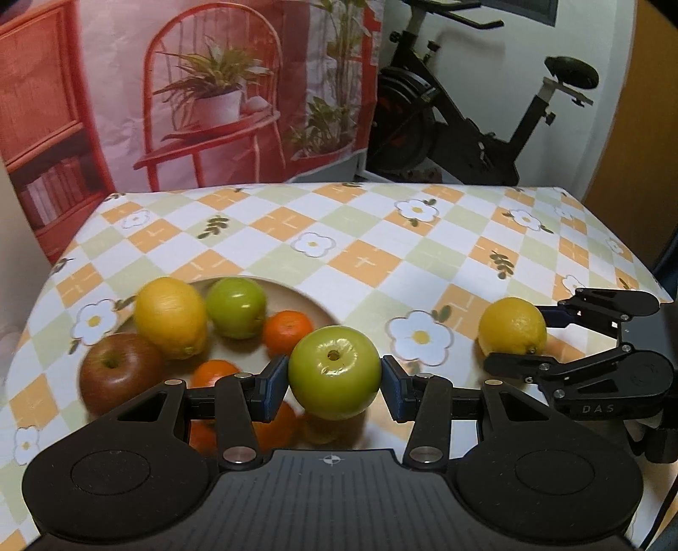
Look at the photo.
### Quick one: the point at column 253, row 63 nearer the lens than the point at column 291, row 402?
Nope

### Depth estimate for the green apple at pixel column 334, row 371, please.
About 13.4 centimetres

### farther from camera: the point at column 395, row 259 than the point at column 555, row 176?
Nope

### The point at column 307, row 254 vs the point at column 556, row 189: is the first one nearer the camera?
Yep

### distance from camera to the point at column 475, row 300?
About 28.5 centimetres

